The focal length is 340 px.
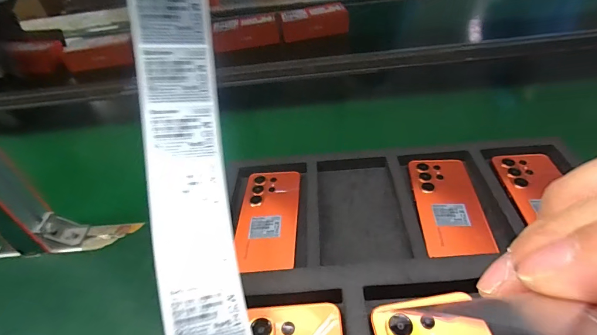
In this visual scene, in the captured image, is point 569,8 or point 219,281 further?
point 569,8

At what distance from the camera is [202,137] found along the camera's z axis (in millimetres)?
226

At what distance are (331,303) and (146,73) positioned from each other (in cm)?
20.6

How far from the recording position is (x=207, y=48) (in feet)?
0.731

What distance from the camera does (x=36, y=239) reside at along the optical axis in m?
0.456

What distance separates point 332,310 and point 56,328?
342mm

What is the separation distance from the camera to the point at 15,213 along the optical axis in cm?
42.7

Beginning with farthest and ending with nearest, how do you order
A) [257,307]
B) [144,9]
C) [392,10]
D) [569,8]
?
[569,8] > [392,10] > [257,307] > [144,9]

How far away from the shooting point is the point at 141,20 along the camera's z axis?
21.0 centimetres

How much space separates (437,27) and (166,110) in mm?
2104

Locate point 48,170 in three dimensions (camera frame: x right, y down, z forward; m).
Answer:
(-0.672, 0.008, 0.937)

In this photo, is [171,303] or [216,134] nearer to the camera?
[171,303]

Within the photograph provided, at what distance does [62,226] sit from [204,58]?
40.5 cm

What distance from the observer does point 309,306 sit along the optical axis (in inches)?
10.24

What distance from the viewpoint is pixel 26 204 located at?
0.449 meters

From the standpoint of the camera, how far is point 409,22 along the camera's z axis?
151.3 centimetres

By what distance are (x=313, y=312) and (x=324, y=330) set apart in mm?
15

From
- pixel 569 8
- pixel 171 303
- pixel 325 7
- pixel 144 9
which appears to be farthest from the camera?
pixel 569 8

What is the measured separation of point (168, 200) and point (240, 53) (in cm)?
89.3

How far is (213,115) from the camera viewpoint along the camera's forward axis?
23.0cm

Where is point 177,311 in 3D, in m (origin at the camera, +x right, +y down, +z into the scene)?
(-0.064, 0.077, 0.184)

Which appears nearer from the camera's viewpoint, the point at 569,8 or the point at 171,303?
the point at 171,303

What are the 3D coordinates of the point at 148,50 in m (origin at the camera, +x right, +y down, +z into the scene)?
(-0.094, -0.074, 0.216)
